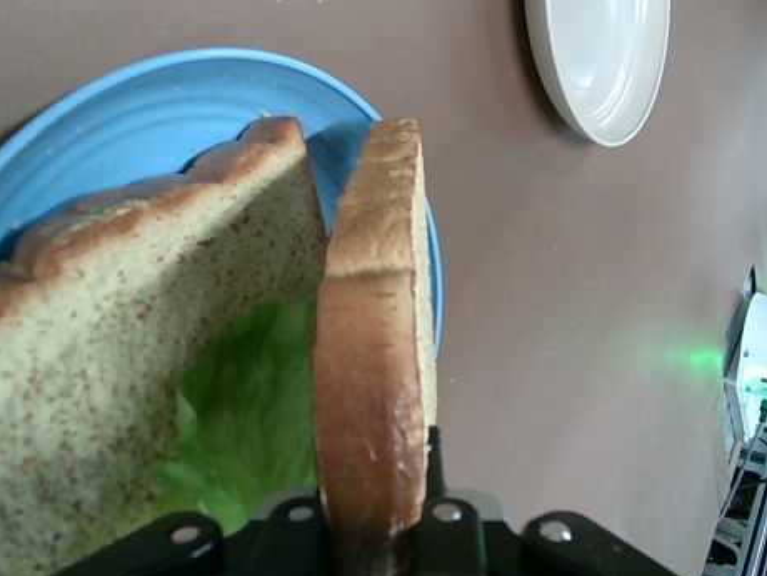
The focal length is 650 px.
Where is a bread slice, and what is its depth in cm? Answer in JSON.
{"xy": [35, 376], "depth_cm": 15.4}
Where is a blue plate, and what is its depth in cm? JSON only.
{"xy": [144, 119], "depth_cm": 19.8}
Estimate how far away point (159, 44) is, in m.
0.211
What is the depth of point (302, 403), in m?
0.221
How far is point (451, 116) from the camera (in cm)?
33.8
